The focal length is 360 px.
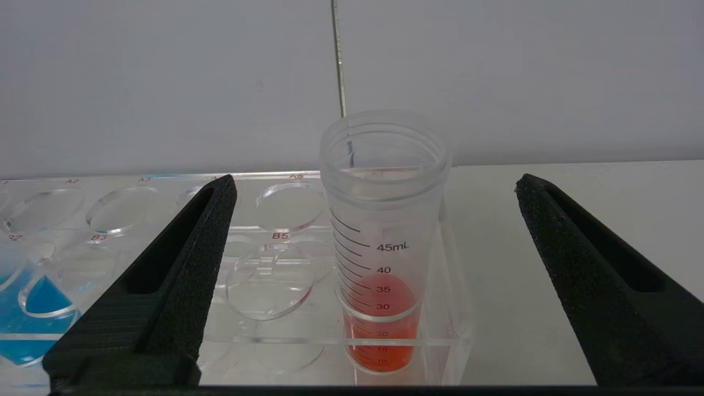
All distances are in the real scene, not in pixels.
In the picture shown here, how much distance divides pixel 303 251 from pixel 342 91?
118mm

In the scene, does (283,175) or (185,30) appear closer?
(185,30)

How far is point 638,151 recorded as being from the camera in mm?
288

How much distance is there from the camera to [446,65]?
0.796 feet

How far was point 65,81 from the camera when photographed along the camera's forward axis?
0.258m

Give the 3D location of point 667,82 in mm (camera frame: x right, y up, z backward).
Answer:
(225, 79, -248)

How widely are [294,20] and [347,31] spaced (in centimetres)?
3.4

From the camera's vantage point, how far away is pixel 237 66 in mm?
244

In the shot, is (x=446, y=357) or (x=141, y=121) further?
(x=141, y=121)

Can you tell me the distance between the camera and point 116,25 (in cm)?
22.9

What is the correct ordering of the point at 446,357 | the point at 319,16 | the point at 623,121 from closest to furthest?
the point at 446,357 → the point at 319,16 → the point at 623,121

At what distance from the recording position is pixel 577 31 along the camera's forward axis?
226mm

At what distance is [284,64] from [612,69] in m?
0.226

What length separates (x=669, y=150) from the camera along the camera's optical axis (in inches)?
11.28

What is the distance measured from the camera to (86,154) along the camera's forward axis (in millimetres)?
300

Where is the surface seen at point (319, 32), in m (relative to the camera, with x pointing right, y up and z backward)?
(-0.019, 0.106, -0.230)

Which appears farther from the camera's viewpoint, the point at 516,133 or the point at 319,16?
the point at 516,133

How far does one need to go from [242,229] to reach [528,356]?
0.189 meters

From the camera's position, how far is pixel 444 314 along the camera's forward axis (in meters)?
0.199

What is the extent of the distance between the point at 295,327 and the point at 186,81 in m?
0.187

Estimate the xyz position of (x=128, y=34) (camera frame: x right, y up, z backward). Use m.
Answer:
(-0.145, 0.106, -0.233)

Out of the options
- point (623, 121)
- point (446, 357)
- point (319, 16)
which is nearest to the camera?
point (446, 357)

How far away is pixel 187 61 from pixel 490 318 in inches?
9.96
